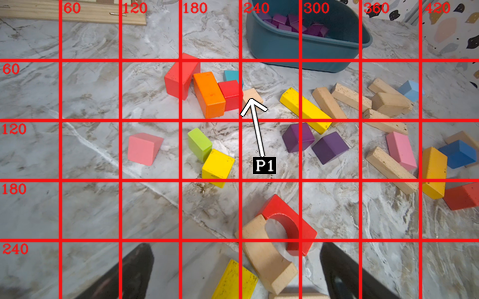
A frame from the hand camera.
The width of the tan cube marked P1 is 3.2 cm.
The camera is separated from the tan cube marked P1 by 25.6 cm.
